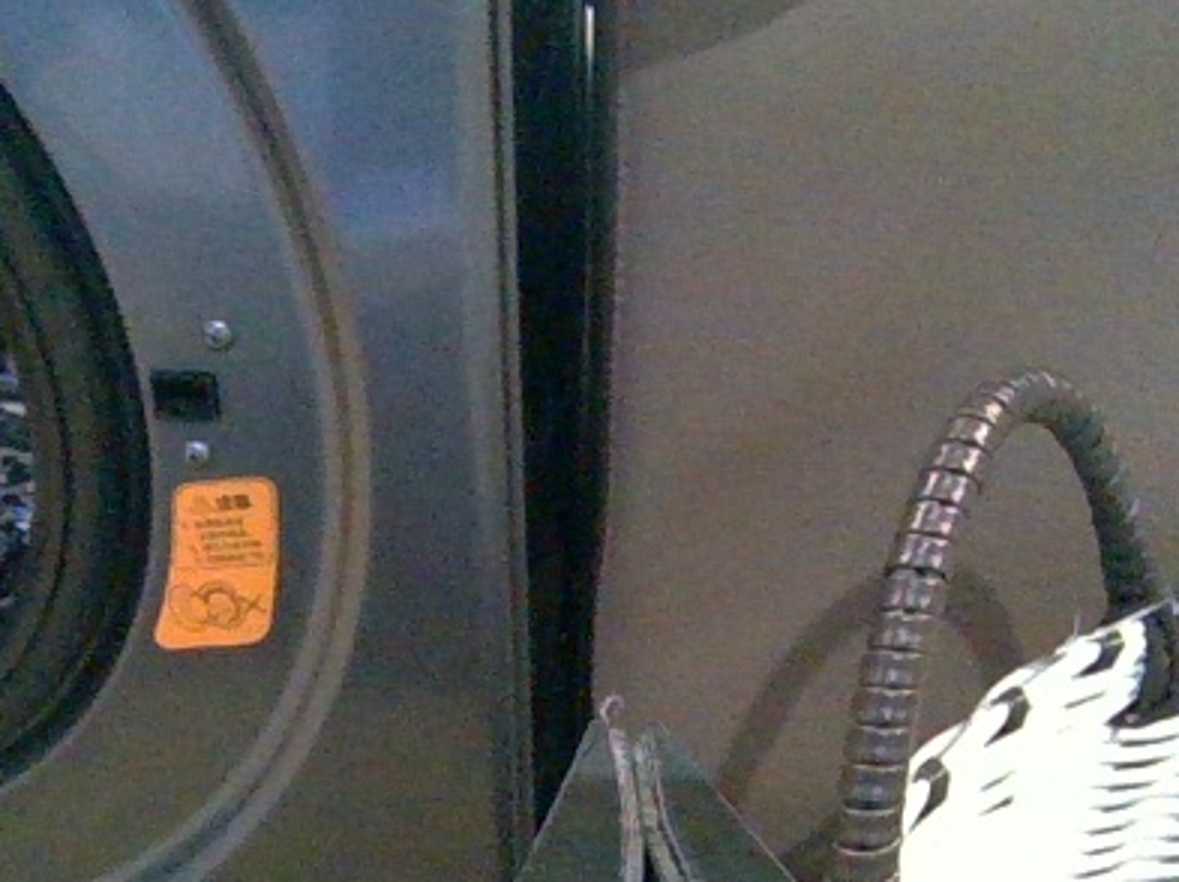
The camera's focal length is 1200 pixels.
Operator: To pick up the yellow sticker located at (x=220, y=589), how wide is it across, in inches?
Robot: 1.3 inches
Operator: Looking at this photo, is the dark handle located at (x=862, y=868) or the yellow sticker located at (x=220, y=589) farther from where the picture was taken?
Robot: the yellow sticker
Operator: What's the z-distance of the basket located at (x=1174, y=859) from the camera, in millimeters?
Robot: 352 millimeters
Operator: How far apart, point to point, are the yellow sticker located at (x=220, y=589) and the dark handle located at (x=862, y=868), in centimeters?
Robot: 21.4 centimeters
